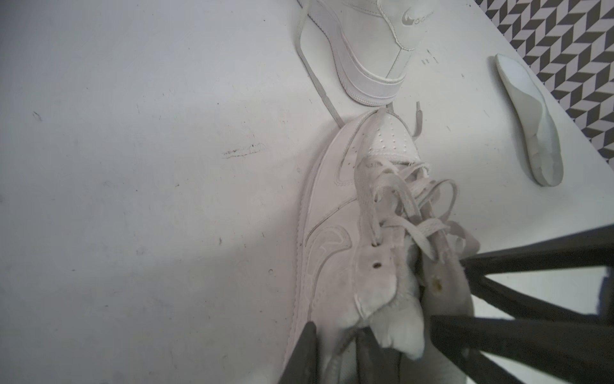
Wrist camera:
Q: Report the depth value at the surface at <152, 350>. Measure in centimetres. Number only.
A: 14.1
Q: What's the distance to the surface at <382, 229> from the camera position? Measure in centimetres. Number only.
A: 10.6
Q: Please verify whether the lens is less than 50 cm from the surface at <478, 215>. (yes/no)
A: yes
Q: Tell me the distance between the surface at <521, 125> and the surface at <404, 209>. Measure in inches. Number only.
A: 16.1
